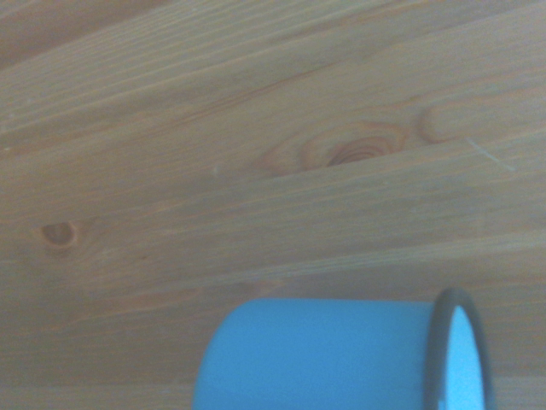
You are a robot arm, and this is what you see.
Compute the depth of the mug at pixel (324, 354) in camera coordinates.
0.154 meters
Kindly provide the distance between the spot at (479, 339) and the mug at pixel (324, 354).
0.071 meters
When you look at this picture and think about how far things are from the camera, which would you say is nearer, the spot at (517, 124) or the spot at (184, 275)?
the spot at (517, 124)
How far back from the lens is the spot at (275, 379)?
0.154 meters
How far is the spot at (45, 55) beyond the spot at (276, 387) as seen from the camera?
0.163 meters
